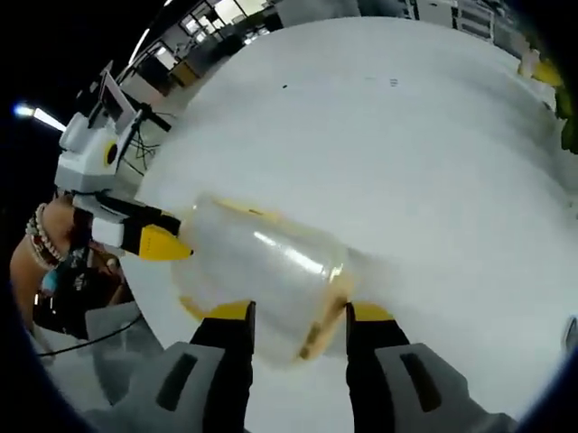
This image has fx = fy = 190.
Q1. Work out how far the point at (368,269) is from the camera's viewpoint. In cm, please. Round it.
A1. 17cm

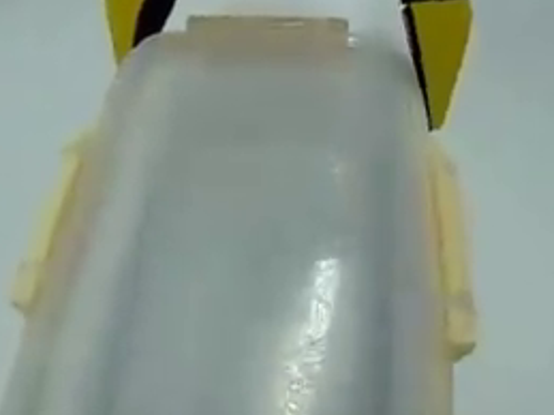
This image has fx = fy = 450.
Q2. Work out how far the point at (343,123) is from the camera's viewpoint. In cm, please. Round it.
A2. 14cm

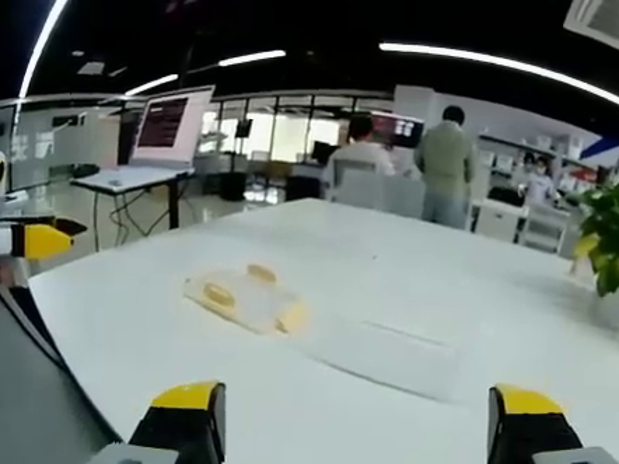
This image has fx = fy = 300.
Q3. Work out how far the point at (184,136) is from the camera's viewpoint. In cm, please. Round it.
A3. 77cm

